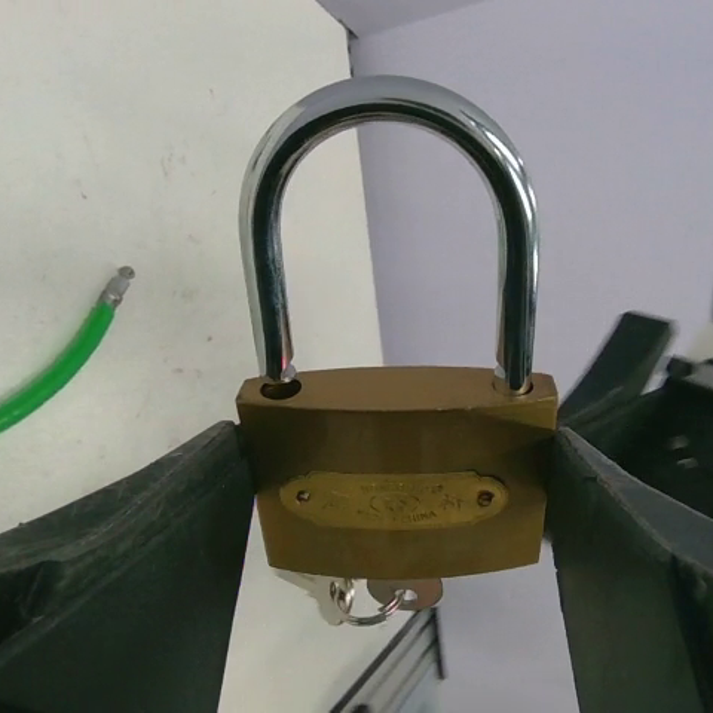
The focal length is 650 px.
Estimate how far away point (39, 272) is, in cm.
34.4
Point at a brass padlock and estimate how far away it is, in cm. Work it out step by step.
Position in the image: (398, 452)
Endpoints: (396, 77), (396, 580)
Apparent size = 580 - 77 = 503 px
True size ≈ 9.8 cm
Distance from the camera = focal length · true size / apparent size = 650 · 9.8 / 503 = 12.7 cm
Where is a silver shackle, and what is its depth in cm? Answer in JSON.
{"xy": [360, 100], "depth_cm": 10.9}
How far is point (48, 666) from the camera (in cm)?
6.6
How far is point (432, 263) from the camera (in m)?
0.805
